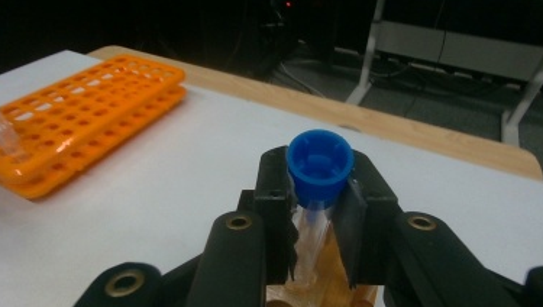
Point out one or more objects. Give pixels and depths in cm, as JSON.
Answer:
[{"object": "wooden rack", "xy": [322, 306], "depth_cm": 15.8}, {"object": "blue cap", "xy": [320, 164], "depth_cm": 9.5}]

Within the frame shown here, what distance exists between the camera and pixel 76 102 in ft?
1.25

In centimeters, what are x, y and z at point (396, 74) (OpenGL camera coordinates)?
(76.0, 48.1, -189.9)

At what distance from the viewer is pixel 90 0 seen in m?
1.28

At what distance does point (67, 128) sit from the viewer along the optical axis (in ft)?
1.10

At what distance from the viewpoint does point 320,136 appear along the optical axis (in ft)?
0.30

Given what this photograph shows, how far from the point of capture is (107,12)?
1373 millimetres

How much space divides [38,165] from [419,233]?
0.34m

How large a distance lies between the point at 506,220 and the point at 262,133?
0.927 feet

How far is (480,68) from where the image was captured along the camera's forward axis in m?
1.45

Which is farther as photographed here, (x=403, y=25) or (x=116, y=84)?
(x=403, y=25)

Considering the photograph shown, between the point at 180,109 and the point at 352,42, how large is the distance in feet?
6.10

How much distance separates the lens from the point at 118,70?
44.9 cm

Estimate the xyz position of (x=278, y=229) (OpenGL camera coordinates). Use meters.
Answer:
(0.002, -0.019, -0.077)

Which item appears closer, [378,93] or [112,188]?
[112,188]

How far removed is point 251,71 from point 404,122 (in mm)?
1365

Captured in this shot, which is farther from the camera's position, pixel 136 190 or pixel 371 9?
pixel 371 9

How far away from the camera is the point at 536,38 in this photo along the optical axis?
1.52 metres
